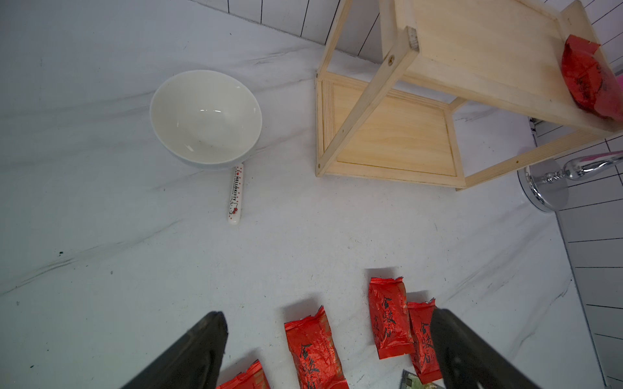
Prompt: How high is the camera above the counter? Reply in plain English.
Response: The camera is at 12.4 inches.

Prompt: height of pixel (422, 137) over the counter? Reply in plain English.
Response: It's 0.9 inches up.

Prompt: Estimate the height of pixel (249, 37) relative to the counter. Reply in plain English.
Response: It's 0.0 inches up.

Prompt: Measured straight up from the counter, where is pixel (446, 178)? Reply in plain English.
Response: It's 1.0 inches up.

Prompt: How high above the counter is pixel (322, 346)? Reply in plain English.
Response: Its height is 1.1 inches.

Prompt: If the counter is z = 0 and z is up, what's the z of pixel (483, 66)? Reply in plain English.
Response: Its height is 8.3 inches.

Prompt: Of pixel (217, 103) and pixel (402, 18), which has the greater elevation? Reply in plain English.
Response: It's pixel (402, 18).

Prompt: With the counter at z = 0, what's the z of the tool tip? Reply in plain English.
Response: The drop is 8.5 inches.

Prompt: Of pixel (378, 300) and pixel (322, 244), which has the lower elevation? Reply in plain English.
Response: It's pixel (322, 244).

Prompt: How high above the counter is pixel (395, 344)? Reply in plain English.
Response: It's 0.8 inches up.

